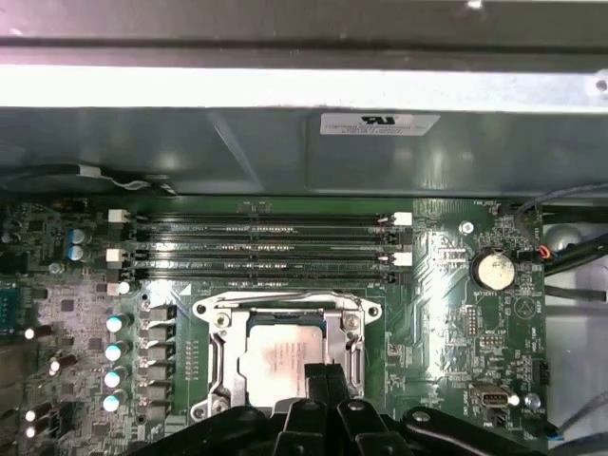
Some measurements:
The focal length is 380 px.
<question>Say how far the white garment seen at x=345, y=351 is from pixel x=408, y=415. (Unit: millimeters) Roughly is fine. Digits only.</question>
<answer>Not visible</answer>
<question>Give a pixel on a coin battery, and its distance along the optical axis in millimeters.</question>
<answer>x=494, y=270, 202 mm</answer>
